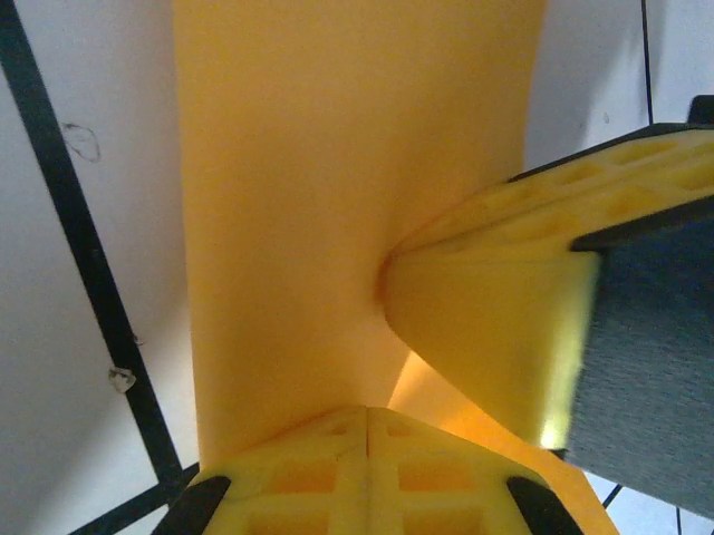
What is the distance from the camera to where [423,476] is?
7.0cm

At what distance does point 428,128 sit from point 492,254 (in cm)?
4.1

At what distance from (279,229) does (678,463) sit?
7.2cm

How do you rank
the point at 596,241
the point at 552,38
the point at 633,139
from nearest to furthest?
the point at 596,241
the point at 633,139
the point at 552,38

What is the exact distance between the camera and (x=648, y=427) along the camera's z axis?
0.209 ft

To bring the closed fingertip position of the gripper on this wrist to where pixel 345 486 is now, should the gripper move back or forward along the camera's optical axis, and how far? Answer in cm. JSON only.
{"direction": "back", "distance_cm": 3.1}

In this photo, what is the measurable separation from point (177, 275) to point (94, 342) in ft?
0.05

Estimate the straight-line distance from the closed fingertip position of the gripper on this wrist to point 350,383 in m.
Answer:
0.01

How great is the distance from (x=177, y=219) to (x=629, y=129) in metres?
0.17

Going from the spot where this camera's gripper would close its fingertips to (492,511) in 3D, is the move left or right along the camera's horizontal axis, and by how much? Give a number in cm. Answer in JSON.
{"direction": "right", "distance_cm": 1.7}

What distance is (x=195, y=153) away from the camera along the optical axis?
0.07m

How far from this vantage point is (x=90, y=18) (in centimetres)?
6.2

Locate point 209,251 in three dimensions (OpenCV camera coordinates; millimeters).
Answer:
(-24, -3, 72)

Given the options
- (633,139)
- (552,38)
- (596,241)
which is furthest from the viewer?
(552,38)

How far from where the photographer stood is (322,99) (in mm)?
80

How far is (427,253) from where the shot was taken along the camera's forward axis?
0.08 metres

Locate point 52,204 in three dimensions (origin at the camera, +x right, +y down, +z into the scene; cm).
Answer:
(-4.2, -0.9, 6.1)

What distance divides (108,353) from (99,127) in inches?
1.32

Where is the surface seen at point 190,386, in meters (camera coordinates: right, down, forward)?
(-0.028, 0.019, 0.074)

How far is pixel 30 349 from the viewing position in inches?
2.38

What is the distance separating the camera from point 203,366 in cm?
7.3

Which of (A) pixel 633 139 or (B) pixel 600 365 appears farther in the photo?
(A) pixel 633 139

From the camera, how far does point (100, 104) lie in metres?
0.06

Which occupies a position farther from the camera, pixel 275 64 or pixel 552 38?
pixel 552 38

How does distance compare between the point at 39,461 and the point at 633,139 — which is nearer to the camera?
the point at 39,461

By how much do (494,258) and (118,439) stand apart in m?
0.06

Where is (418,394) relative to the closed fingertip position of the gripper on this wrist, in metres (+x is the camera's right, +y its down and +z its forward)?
(0.013, -0.005, 0.009)
